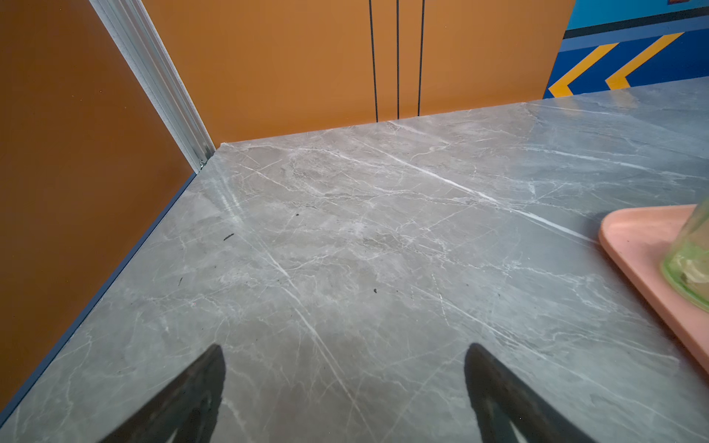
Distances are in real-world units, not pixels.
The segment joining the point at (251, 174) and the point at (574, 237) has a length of thirty-seven centimetres.
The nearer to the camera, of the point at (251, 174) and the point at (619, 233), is the point at (619, 233).
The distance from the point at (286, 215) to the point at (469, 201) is twenty centimetres.
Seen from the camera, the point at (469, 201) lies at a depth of twenty-six centimetres.
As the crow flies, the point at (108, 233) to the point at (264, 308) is twenty-four centimetres.
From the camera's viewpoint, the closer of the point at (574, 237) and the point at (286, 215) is the point at (574, 237).
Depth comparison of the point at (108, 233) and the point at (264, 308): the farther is the point at (108, 233).
